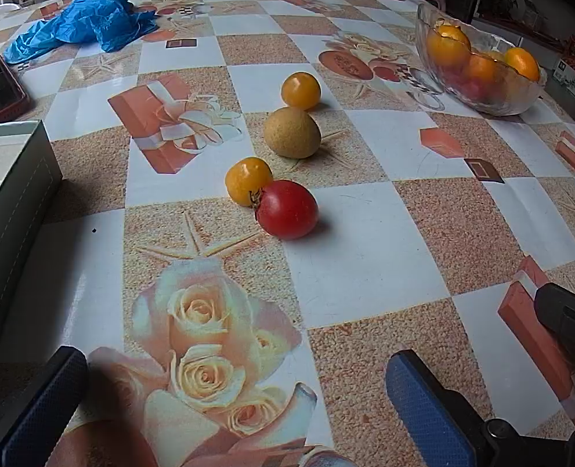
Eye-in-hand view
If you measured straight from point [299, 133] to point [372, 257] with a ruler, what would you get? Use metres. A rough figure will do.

~0.07 metres

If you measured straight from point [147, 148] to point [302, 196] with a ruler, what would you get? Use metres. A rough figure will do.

~0.09 metres

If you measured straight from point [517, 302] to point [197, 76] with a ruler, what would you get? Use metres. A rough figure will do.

~0.23 metres

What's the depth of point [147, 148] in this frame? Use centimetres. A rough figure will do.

About 17 centimetres from the camera.

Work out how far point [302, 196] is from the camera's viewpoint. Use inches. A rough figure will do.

Roughly 5 inches from the viewpoint.

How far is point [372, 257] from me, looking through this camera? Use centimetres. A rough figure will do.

Looks like 14 centimetres.

